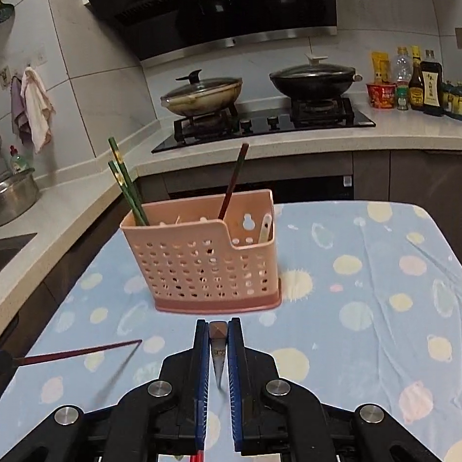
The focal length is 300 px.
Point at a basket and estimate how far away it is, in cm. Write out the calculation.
Pixel: (199, 263)
Edges: (137, 263), (275, 248)
Size in the image = sqrt((275 - 137)^2 + (263 - 248)^2) = 139 px
True size ≈ 17.9 cm
Depth = focal length * true size / size in the image = 300 * 17.9 / 139 = 38.6 cm
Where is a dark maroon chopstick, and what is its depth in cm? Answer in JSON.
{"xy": [224, 208], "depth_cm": 36.0}
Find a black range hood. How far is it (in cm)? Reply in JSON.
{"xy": [278, 1], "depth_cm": 84.6}
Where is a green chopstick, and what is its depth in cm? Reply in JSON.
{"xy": [119, 159], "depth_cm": 37.4}
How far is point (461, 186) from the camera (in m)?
0.73
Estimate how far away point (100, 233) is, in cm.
75.2
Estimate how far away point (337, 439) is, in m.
0.06
